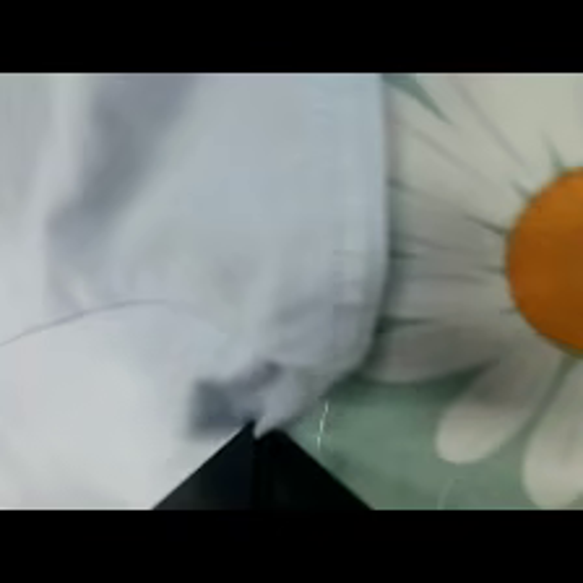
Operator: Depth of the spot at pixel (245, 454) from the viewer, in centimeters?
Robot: 16 centimeters
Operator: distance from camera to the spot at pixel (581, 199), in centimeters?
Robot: 11 centimeters
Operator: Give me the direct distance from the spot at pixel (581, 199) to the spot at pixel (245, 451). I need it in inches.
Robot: 4 inches
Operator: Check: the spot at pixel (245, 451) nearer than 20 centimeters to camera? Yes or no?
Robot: yes
